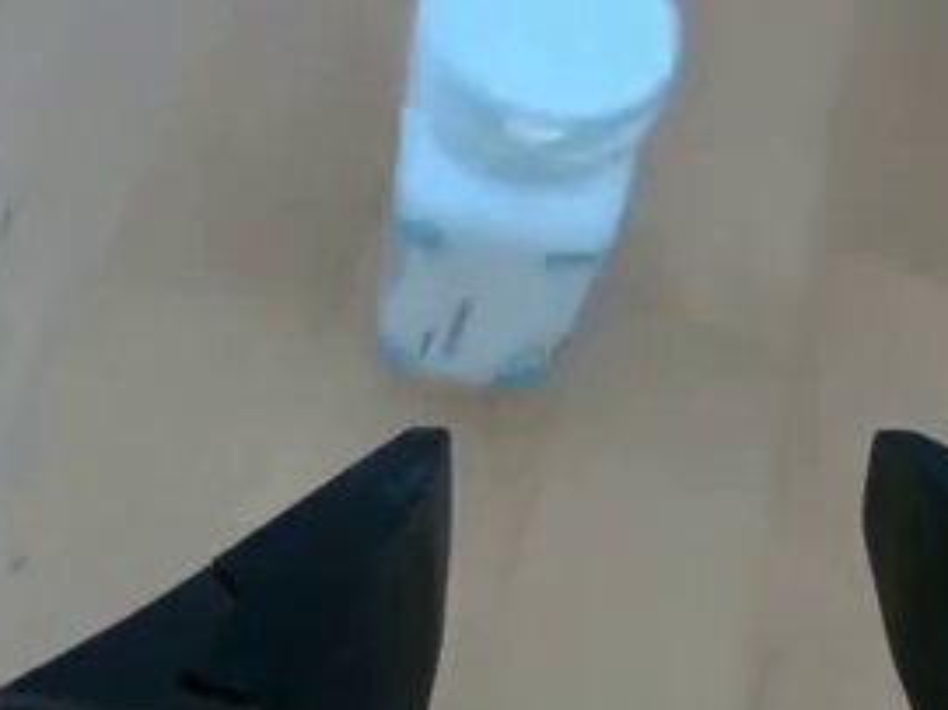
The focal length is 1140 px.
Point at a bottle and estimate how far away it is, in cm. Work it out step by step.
Pixel: (519, 148)
Endpoints: (398, 129), (636, 169)
Size in pixels = √((636 - 398)² + (169 - 129)²) = 241 px
True size ≈ 3.7 cm
Distance = focal length × true size / size in pixels = 1140 × 3.7 / 241 = 17.5 cm
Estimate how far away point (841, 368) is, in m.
0.247
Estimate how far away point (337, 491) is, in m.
0.091
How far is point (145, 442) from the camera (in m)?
0.208
